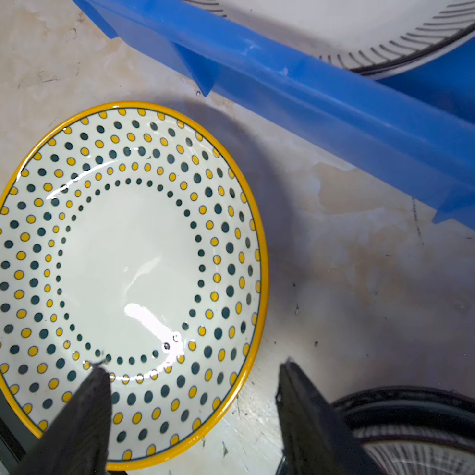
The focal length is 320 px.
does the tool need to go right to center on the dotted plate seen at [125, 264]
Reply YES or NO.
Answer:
NO
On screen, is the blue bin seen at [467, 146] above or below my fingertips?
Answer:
In the picture, the blue bin seen at [467, 146] is above the fingertips.
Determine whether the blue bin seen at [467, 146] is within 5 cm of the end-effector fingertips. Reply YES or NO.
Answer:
NO
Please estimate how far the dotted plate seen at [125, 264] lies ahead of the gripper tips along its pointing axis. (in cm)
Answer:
It's 12.7 cm.
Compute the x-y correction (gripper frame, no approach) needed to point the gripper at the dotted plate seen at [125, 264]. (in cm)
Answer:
Move the gripper 4.7 cm to the left and 5.8 cm down.
